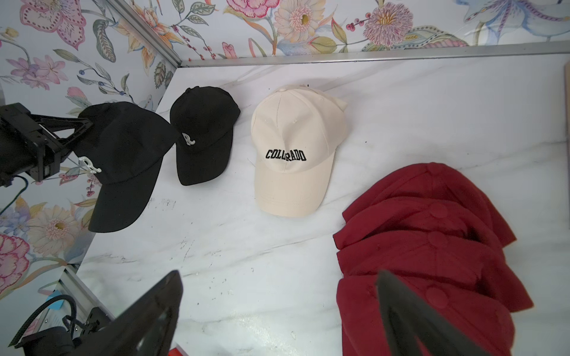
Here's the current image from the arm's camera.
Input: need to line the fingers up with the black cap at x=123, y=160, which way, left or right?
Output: left
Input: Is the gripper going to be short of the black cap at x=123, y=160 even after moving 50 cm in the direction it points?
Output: nope
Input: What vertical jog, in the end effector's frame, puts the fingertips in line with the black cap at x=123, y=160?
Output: down: 5.2 cm
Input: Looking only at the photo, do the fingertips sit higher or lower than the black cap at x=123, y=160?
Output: lower
